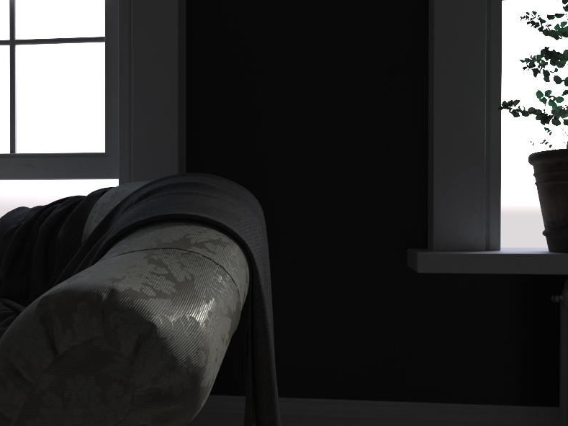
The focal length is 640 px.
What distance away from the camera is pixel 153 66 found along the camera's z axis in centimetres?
239

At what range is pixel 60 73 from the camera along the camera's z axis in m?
2.53

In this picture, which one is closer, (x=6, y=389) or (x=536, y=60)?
(x=6, y=389)

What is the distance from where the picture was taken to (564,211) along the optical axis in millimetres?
2155

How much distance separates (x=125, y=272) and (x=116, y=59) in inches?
70.0

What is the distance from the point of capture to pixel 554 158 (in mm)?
2141

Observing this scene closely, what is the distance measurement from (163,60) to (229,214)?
1344 millimetres

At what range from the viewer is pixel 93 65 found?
2.52 metres

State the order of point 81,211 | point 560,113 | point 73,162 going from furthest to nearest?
point 73,162
point 560,113
point 81,211

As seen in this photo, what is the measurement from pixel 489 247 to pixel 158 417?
69.4 inches

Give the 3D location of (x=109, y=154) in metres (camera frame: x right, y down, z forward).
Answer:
(-0.68, -0.23, 2.48)

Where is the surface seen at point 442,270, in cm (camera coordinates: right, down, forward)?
(53, 19, 215)

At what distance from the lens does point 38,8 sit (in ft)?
8.32

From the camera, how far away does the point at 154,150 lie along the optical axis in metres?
2.38

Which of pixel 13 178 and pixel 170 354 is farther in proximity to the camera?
pixel 13 178

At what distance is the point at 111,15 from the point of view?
8.15ft

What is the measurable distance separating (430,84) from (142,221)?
1.52 meters

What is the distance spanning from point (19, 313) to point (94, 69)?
127 centimetres

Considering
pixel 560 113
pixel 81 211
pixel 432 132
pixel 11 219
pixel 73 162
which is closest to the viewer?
pixel 81 211

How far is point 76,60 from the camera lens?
8.28 feet

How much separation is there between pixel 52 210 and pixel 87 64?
88 cm

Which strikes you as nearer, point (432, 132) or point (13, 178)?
point (432, 132)

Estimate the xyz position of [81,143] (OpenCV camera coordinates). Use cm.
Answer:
(-81, -28, 252)
